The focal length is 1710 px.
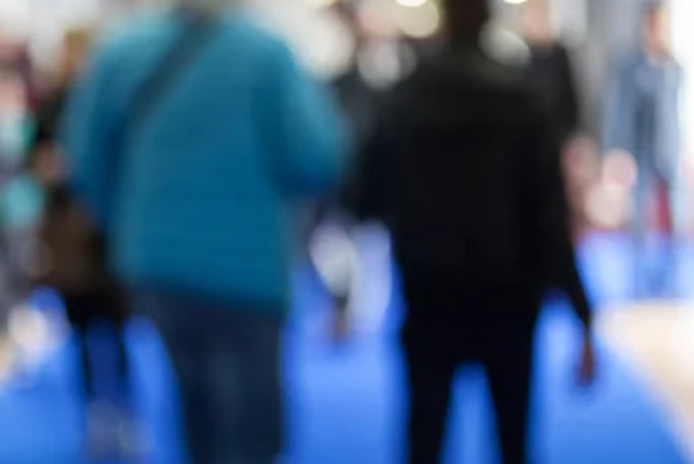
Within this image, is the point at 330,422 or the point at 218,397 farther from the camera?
the point at 330,422

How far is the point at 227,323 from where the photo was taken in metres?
3.60

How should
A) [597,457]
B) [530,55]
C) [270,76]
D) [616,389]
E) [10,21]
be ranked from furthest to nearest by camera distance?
[10,21] > [530,55] > [616,389] > [597,457] > [270,76]

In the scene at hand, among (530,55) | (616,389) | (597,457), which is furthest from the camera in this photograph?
(530,55)

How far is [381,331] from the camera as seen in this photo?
9.71 metres

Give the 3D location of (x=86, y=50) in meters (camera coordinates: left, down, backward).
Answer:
(0.94, -0.65, -6.13)

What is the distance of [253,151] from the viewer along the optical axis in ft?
11.8

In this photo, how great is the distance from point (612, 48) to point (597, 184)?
436 centimetres

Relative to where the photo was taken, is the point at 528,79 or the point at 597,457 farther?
the point at 597,457

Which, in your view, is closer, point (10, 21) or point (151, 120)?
point (151, 120)

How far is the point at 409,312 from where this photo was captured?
381 centimetres

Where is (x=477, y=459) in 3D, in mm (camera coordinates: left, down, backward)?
(-481, 840, -6383)

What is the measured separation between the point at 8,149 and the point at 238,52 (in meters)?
5.40

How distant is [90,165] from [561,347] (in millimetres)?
5450

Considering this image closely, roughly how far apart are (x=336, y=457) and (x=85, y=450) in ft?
3.07

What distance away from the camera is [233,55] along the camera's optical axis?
3.58m

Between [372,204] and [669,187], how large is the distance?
724 centimetres

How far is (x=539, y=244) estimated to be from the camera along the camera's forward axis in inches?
148

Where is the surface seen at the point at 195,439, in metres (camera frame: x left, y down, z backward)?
(0.33, 0.45, -3.70)

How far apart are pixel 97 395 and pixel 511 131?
2988 mm

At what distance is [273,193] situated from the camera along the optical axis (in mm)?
3639

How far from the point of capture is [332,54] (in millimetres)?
11409

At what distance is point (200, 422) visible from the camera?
3676mm
